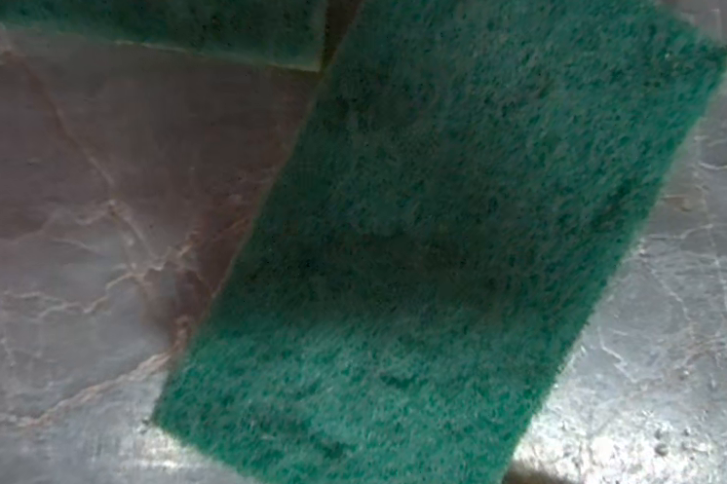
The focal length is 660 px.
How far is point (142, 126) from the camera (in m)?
0.14
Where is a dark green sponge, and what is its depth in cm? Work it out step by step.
Location: (443, 212)
Edges: (296, 142), (597, 302)
Apparent span = √((597 - 296)² + (302 - 142)²) = 341 px
Real span ≈ 6.6 cm
Depth = focal length · real span / apparent span = 660 · 6.6 / 341 = 12.8 cm
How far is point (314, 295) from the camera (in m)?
0.13
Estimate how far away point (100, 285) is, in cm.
14.3
